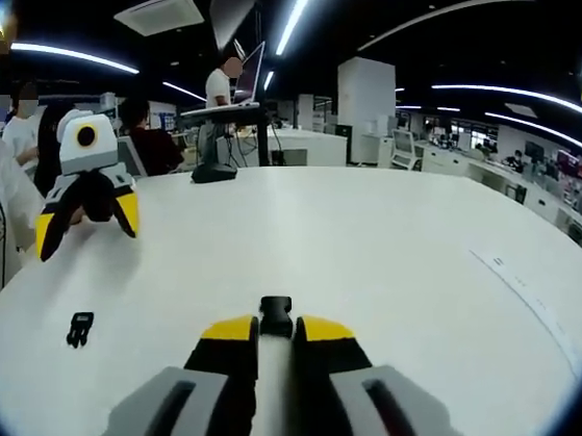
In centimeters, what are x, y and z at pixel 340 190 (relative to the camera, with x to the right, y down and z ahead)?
(8.7, -4.7, 37.6)

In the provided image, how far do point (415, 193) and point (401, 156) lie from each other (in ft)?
9.775

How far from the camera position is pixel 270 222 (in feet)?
0.841

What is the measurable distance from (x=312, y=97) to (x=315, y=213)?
5.428 meters

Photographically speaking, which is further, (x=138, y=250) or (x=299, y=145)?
(x=299, y=145)

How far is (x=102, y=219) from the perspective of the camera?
0.707 feet

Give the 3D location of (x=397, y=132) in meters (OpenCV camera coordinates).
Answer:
(1.636, -1.307, 2.904)

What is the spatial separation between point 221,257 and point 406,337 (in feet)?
0.533

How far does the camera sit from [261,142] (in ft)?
3.094

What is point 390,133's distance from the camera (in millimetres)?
3466

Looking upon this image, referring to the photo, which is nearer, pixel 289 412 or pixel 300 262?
pixel 289 412

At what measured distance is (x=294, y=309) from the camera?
0.136 m

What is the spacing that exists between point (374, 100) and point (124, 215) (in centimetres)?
497.4

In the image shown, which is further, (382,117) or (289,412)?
(382,117)

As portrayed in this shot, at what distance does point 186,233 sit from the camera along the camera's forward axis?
229 millimetres

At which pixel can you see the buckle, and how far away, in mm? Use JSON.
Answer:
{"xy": [276, 316], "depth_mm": 119}

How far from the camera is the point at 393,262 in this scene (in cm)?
18.3

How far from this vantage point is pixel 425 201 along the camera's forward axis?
35.0cm
